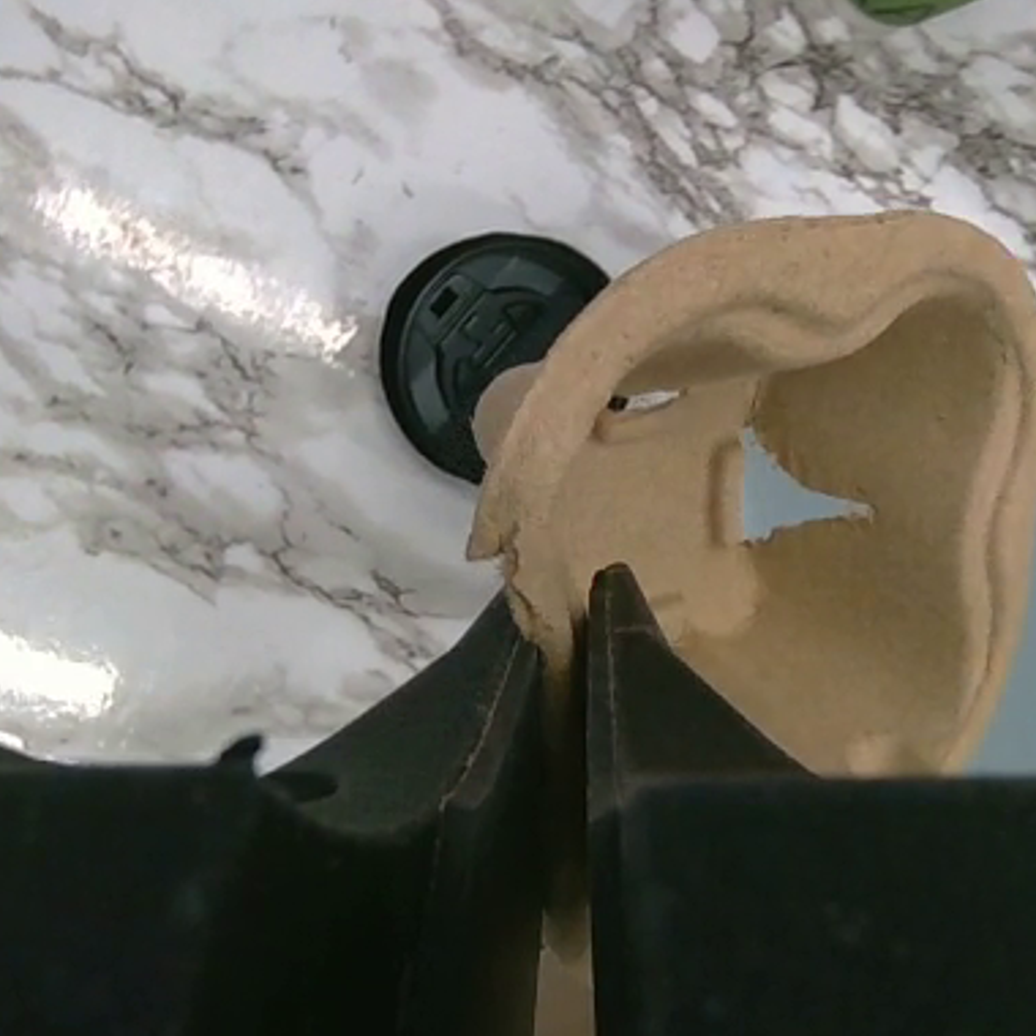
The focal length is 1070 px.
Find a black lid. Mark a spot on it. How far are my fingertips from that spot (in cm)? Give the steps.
Where the fingertips would meet: pixel (574, 581), depth ≈ 14.9 cm
Black lid: pixel (483, 309), depth ≈ 38.3 cm
Forward = object depth - fingertip depth = 38.3 - 14.9 = 23.4 cm
Right of the fingertips ≈ -4.3 cm
Down from the fingertips ≈ -6.8 cm
Straight-line distance = sqrt(forward^2 + right^2 + down^2) = sqrt(23.4^2 + (-4.3)^2 + (-6.8)^2) = 24.7 cm
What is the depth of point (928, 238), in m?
0.136
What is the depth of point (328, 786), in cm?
7.3
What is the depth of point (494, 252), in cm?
38.0
